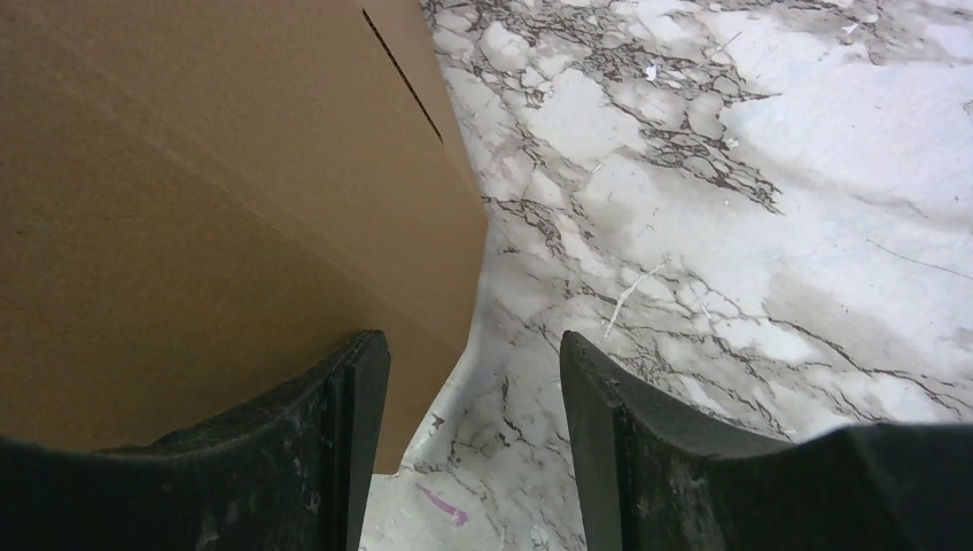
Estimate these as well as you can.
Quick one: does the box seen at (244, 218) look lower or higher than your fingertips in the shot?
Higher
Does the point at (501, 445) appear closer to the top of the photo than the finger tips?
No
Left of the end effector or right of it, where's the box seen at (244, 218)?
Left
